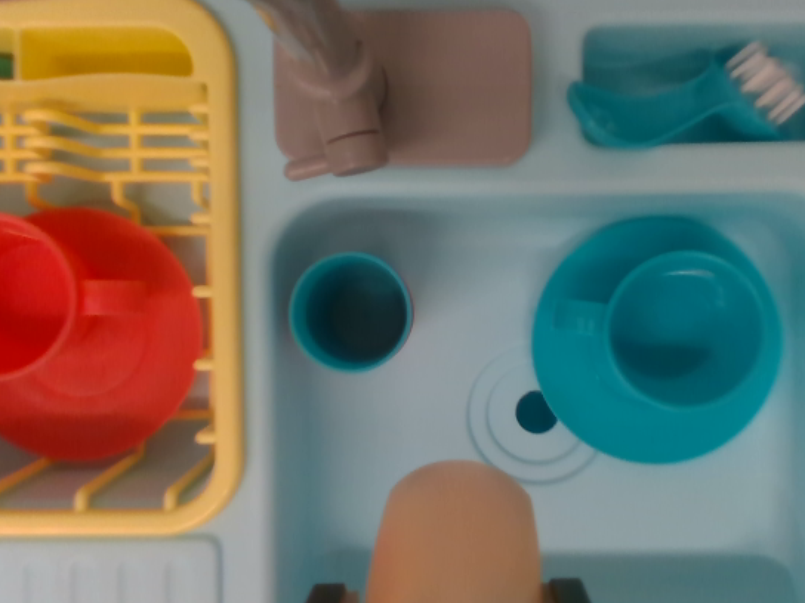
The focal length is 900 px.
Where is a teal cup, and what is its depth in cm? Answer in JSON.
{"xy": [676, 334], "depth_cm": 36.7}
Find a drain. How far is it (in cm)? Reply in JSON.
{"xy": [520, 436], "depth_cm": 37.6}
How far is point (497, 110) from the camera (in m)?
0.295
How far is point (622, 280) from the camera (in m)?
0.361
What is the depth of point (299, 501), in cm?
34.6
